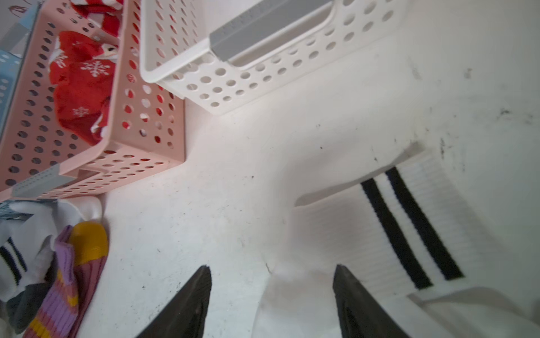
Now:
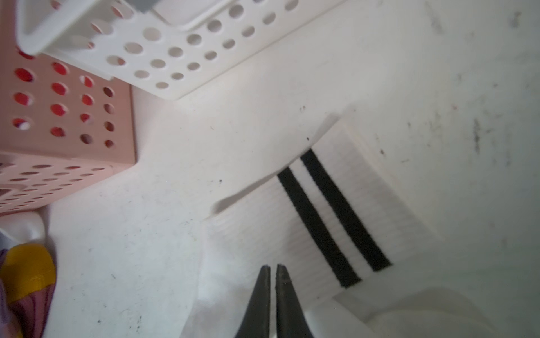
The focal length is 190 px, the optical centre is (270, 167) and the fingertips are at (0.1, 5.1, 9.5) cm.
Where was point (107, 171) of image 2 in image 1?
[163, 166]
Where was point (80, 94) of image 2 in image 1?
[156, 107]
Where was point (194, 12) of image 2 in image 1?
[250, 59]
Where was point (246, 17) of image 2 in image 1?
[282, 62]
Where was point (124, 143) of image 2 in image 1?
[178, 145]
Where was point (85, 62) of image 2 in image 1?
[173, 88]
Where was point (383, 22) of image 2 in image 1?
[378, 69]
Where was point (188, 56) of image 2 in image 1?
[238, 86]
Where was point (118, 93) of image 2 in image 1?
[177, 108]
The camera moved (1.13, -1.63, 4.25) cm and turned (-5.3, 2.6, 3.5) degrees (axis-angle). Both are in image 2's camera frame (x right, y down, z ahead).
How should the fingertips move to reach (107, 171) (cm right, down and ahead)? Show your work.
Same point in image 1: (163, 166)
Lens distortion: small
With the camera's turn undone = (163, 166) rotated by (5.3, -2.6, -3.5) degrees = (151, 155)
Disparity in x = 151 - 107 = 44 px
Pixels from centre = 151 - 270 = -119 px
Depth = (focal length * move right - pixels from centre * move ahead) / disparity = (190 * 1.13 - (-119) * 4.25) / 44 = (214.7 - (-505.75)) / 44 = 720.45 / 44 = 16.4 cm
Right of the camera = (x - centre x) * depth / focal length = (107 - 270) * 16.4 / 190 = -14.1 cm
Down from the camera = (y - centre y) * depth / focal length = (171 - 167) * 16.4 / 190 = 0.3 cm
Offset = (right, down, depth) - fingertips = (-14.1, 0.3, 16.4) - (0.1, 5.1, 9.5) = (-14.2, -4.8, 6.9) cm
If I closed now, would that point be between the fingertips? no
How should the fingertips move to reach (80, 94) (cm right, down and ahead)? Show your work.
Same point in image 1: (156, 107)
Lens distortion: small
With the camera's turn undone = (156, 107) rotated by (5.3, -2.6, -3.5) degrees = (136, 93)
Disparity in x = 136 - 80 = 56 px
Pixels from centre = 136 - 270 = -134 px
Depth = (focal length * move right - pixels from centre * move ahead) / disparity = (190 * 1.13 - (-134) * 4.25) / 56 = (214.7 - (-569.5)) / 56 = 784.2 / 56 = 14.0 cm
Right of the camera ≈ -14.2 cm
Down from the camera ≈ -5.0 cm
Offset = (right, down, depth) - fingertips = (-14.2, -5.0, 14.0) - (0.1, 5.1, 9.5) = (-14.3, -10.1, 4.5) cm
If I closed now, would that point be between the fingertips? no
